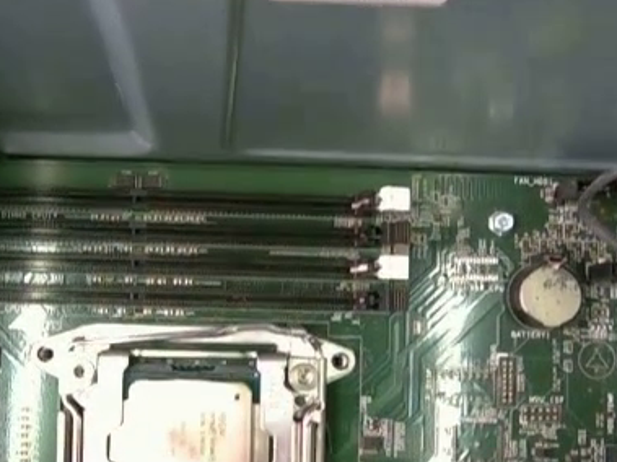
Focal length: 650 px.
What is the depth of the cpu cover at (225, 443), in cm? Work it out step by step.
Actual size ≈ 8.2 cm
Opposite edges: (62, 442), (324, 445)
Size in the image = √((324 - 62)² + (445 - 442)²) = 262 px
Depth = focal length × actual size / size in the image = 650 × 8.2 / 262 = 20.3 cm
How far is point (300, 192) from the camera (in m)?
0.207
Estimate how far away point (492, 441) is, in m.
0.208
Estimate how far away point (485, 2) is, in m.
0.108
